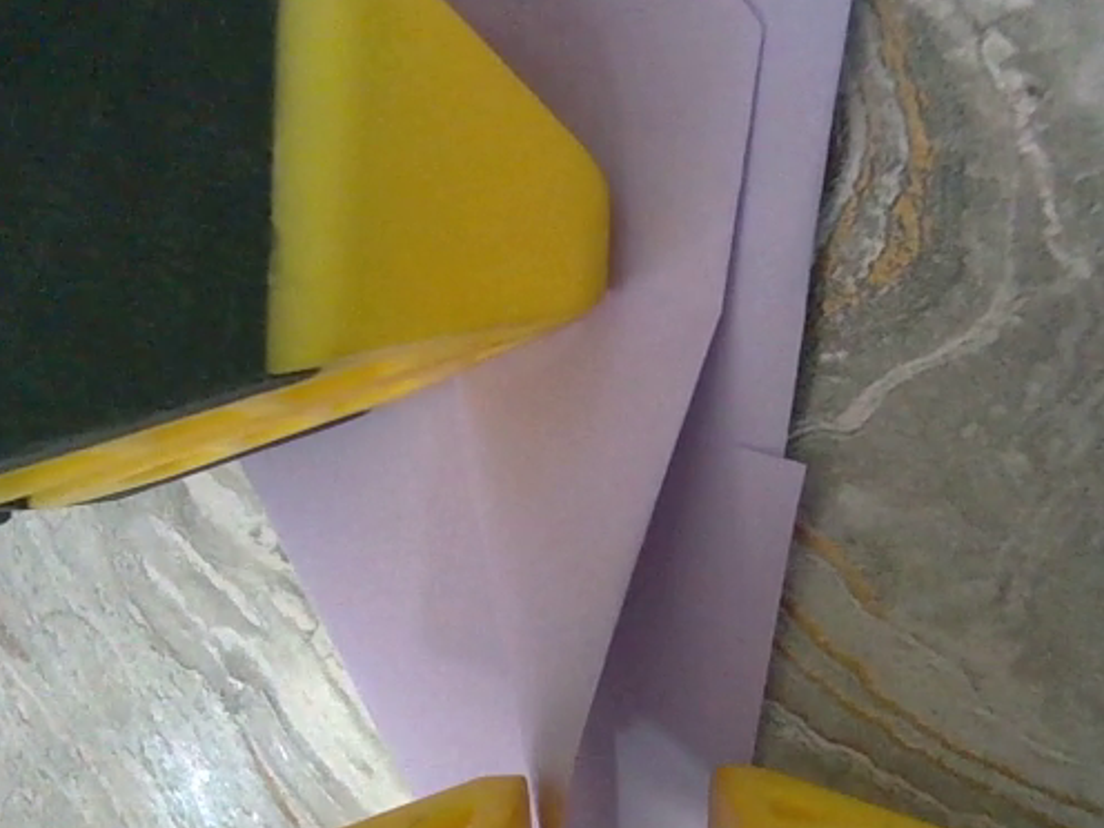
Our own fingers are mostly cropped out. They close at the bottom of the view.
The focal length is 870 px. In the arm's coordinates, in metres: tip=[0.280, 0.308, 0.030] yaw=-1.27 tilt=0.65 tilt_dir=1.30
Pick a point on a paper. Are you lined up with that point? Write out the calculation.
Paper: at (464, 528)
Going straight down, the gripper lands at: (672, 774)
Error right in the picture ≈ -0.030 m
Error up in the picture ≈ 0.027 m
Picture right, in the arm's axes = (cos(yaw), sin(yaw)) = (cos(-1.27), sin(-1.27)) = (0.296, -0.955)
Picture up, in the arm's axes = (-sin(yaw), cos(yaw)) = (0.955, 0.296)
Move = error right * picture right + error up * picture up = -0.030 * (0.296, -0.955) + 0.027 * (0.955, 0.296) = (0.017, 0.037) m
Target = tip + move = (0.280, 0.308) + (0.017, 0.037) = (0.297, 0.345) m
Length of the move = sqrt(0.017^2 + 0.037^2) = 0.041 m
Lined up (within 0.02 m)? 0.041 >= 0.02, so no
